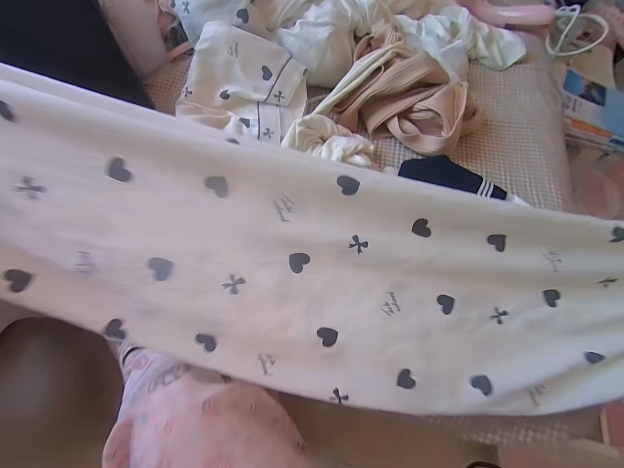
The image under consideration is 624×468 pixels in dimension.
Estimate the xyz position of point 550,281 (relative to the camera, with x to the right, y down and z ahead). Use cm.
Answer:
(28.2, 5.7, 33.3)

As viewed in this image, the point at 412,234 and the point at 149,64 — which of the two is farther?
the point at 149,64

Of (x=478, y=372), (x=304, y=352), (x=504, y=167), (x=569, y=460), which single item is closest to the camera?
(x=304, y=352)

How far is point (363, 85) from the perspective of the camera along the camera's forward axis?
1.715 ft

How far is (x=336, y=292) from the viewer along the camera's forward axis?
0.963 ft

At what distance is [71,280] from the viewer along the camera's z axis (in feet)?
0.86

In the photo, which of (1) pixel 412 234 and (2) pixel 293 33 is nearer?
(1) pixel 412 234

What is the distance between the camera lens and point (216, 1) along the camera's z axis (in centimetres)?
48.6

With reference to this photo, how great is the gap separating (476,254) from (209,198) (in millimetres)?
292

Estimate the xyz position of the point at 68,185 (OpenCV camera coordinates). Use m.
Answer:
(-0.217, -0.043, 0.250)

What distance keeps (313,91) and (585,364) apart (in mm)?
619

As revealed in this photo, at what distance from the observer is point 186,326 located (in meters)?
0.28

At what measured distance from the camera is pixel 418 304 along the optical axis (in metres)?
0.32

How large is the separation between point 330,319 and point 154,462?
0.20 metres

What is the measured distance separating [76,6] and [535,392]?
2.656 feet

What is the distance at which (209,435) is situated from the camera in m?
0.26

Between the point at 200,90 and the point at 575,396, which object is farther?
the point at 200,90

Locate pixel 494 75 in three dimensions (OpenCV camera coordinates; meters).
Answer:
(0.418, -0.362, 0.646)

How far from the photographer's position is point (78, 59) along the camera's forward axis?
0.46m

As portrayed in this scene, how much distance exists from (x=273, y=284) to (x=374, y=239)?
0.11m

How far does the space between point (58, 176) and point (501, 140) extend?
716 mm

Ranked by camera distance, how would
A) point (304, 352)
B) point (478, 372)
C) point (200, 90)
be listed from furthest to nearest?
1. point (200, 90)
2. point (478, 372)
3. point (304, 352)

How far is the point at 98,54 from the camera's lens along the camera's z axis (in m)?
0.48
